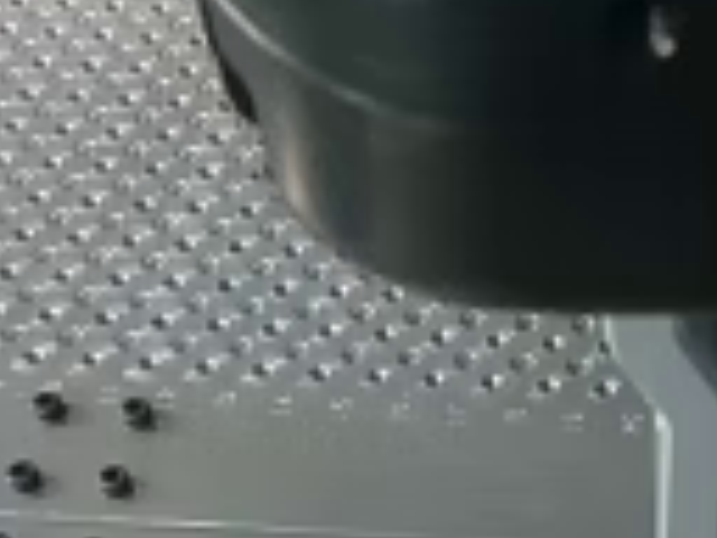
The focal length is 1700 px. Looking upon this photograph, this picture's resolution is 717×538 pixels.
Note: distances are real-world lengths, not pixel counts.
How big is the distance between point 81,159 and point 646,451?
0.867ft

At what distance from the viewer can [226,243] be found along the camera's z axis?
0.657 metres

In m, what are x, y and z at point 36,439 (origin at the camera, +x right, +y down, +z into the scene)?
(-0.108, 0.059, 0.594)

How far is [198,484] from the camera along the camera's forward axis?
0.573m

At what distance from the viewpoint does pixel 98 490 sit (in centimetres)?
57.6

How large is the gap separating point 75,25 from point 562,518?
13.22 inches

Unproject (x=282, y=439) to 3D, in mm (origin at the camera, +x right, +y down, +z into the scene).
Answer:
(-26, 58, 585)

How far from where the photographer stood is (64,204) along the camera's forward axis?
68.0 cm

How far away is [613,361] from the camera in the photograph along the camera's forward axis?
597mm

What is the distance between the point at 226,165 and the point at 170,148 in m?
0.024

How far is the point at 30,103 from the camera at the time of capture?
727 millimetres

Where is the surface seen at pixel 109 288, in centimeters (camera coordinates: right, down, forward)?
(-9.0, 0.8, 64.5)

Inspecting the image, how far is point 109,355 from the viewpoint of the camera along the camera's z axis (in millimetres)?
620

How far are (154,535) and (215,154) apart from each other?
189 millimetres

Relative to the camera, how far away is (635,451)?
0.566 meters

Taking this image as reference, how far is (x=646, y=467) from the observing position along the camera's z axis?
55.9cm
